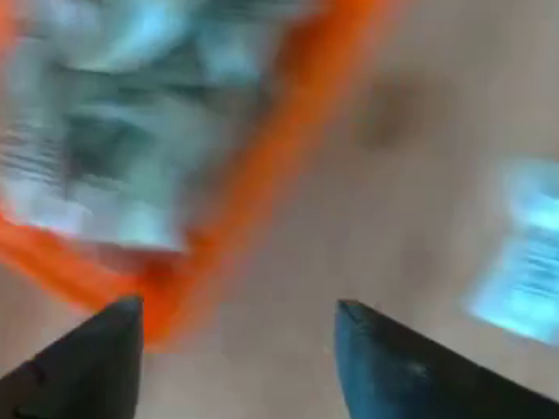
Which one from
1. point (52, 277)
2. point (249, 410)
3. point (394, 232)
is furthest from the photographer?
point (394, 232)

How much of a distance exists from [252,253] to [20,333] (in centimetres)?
9.6

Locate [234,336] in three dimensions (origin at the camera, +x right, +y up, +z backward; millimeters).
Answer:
(-18, -51, -204)

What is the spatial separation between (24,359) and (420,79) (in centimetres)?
19.9

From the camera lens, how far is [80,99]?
0.158 meters

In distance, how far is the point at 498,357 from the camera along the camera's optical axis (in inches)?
8.99

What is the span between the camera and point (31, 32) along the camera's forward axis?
16.0 cm

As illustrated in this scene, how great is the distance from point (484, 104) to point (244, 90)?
0.115 meters

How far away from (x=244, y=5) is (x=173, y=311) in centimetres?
10.3

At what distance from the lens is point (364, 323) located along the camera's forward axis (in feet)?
0.317

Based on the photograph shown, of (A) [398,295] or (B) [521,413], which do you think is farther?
(A) [398,295]

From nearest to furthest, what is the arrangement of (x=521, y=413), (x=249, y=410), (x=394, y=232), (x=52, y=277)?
(x=521, y=413)
(x=52, y=277)
(x=249, y=410)
(x=394, y=232)

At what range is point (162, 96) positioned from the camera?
163 millimetres

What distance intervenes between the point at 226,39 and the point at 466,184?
12.3 cm

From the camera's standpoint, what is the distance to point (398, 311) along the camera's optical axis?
0.724 ft

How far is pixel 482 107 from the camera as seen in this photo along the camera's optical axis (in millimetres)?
240

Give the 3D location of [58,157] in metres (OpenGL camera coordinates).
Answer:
(-0.069, 0.017, -0.155)

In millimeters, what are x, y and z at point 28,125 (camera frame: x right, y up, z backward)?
(-80, 27, -156)

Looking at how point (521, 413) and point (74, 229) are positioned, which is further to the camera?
point (74, 229)

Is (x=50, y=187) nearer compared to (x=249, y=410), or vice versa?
(x=50, y=187)

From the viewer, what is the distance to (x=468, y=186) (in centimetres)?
23.4

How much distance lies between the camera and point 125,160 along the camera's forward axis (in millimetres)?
158

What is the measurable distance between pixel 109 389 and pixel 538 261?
0.206 m
